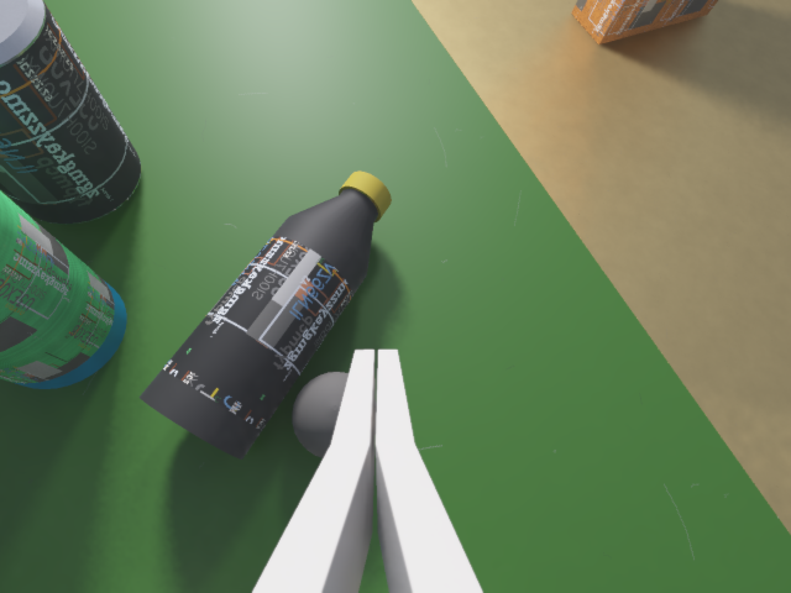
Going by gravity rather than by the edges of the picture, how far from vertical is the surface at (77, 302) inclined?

0°.

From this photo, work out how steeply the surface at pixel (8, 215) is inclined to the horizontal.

89°.

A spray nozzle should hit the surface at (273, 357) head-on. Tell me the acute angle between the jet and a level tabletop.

49°.

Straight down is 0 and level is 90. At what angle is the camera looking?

24°.

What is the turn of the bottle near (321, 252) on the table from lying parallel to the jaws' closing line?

60°.

